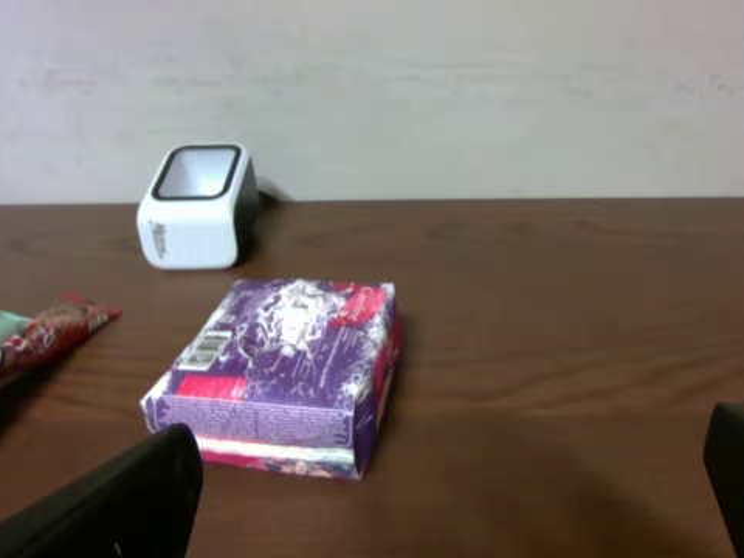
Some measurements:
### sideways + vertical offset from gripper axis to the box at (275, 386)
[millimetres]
Move the gripper 87 mm to the left and 89 mm down.

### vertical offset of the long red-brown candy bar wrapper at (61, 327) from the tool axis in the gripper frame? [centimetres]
Shift 11.1 cm down.

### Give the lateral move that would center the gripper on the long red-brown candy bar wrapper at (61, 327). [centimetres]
Maybe 27.5 cm to the left.

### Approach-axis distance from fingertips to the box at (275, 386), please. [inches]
Around 5.5 in to go.

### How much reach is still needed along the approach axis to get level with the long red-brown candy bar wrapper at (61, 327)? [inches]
Around 9.3 in to go.

